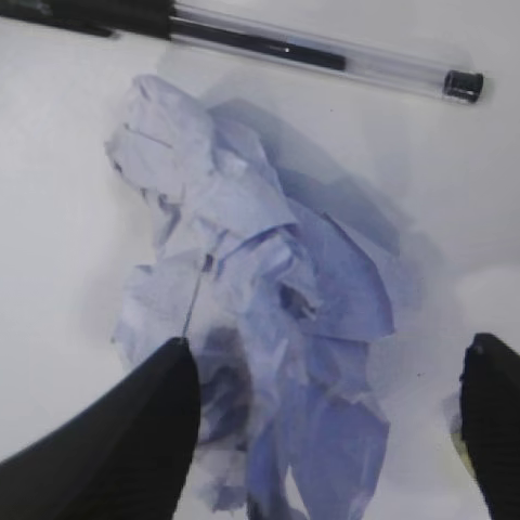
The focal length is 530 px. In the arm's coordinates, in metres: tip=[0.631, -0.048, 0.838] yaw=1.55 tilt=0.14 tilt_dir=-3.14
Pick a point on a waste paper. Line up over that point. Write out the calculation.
Waste paper: at (261, 324)
Going straight down, the gripper lands at: (327, 335)
Error right in the picture: about -0.012 m
Error up in the picture: about 0.016 m
Picture right, in the arm's axes = (cos(yaw), sin(yaw)) = (cos(1.55), sin(1.55)) = (0.021, 1.000)
Picture up, in the arm's axes = (-sin(yaw), cos(yaw)) = (-1.000, 0.021)
Move = error right * picture right + error up * picture up = -0.012 * (0.021, 1.000) + 0.016 * (-1.000, 0.021) = (-0.016, -0.012) m
Target = tip + move = (0.631, -0.048) + (-0.016, -0.012) = (0.615, -0.060) m
Length of the move = sqrt((-0.016)^2 + (-0.012)^2) = 0.02000 m
Lined up before moving (within 0.02 m)? 0.02000 >= 0.02, so no
